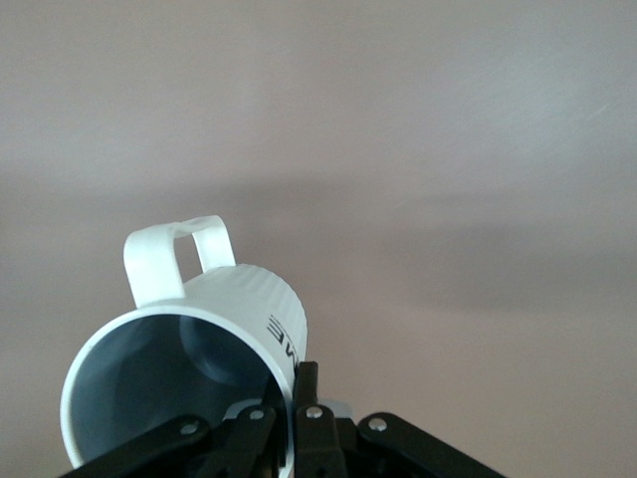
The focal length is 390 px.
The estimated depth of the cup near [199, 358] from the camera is 20 centimetres.
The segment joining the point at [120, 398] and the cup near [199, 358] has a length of 5 centimetres.
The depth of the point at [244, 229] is 40 centimetres.
